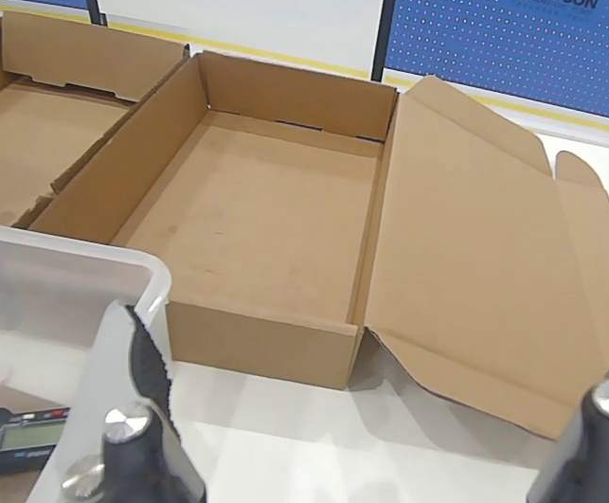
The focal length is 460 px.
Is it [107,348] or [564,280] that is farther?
[564,280]

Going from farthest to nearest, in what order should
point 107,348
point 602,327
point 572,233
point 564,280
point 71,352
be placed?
point 572,233
point 564,280
point 602,327
point 71,352
point 107,348

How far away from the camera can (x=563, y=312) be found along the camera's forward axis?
0.333m

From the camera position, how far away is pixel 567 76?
85.09 inches

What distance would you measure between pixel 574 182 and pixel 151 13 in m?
2.606

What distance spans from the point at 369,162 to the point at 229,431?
1.034 feet

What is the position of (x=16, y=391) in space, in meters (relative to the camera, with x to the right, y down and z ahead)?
(-0.174, 0.085, 0.291)

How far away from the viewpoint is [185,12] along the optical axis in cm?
249.4

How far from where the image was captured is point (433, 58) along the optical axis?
2299 millimetres

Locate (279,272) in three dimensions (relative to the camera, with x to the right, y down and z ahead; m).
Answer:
(-0.019, 0.017, 0.370)

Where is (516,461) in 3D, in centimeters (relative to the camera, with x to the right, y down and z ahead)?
(13.4, 13.3, 26.3)

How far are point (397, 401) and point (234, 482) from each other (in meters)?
0.112

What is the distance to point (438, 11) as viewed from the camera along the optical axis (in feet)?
7.038

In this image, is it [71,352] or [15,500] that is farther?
[71,352]

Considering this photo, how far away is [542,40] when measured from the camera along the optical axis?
6.865 ft

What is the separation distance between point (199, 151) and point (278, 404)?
28.8 centimetres

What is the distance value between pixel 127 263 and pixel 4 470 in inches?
5.01

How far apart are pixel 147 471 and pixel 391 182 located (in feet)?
1.001

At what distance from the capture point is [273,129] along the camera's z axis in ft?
1.701

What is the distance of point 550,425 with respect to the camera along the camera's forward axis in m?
0.231

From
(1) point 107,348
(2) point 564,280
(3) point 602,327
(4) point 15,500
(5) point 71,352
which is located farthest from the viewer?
(2) point 564,280

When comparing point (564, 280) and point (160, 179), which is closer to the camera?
point (564, 280)

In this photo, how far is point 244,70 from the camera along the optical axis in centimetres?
49.9
